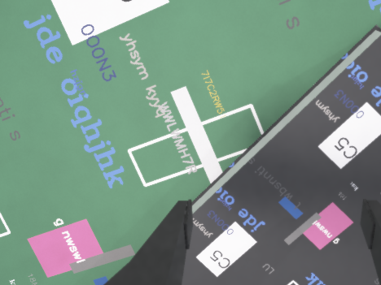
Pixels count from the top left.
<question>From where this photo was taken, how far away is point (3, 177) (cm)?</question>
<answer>It's roughly 28 cm from the lens.</answer>
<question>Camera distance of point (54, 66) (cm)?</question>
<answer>Estimated at 25 cm.</answer>
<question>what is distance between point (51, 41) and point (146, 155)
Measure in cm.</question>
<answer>About 8 cm apart.</answer>
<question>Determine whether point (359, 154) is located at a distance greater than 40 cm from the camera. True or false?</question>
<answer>false</answer>
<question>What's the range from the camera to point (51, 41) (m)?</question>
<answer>Point (51, 41) sits about 0.25 m away.</answer>
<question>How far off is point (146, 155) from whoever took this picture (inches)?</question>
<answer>It's roughly 10 in from the lens.</answer>
